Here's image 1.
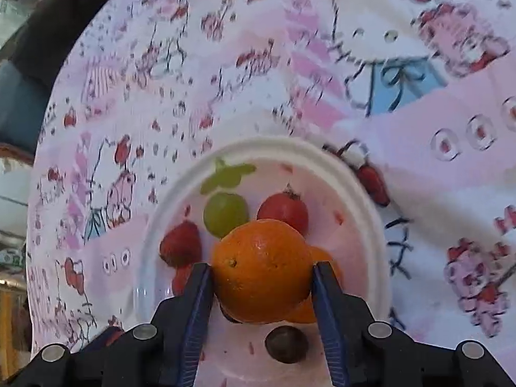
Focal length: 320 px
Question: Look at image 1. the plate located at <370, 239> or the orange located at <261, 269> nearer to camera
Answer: the orange

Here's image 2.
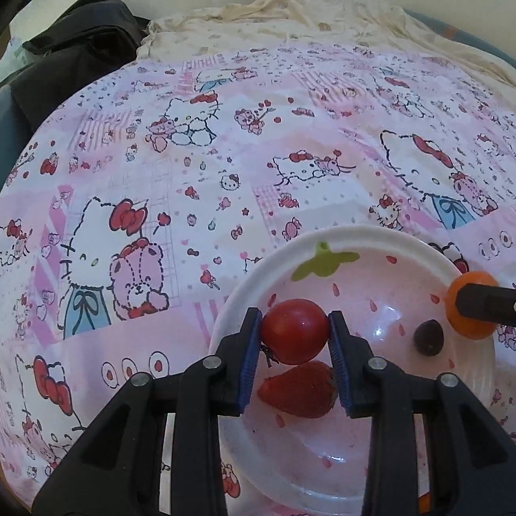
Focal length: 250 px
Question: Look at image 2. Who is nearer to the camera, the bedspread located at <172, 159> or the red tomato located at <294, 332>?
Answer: the red tomato

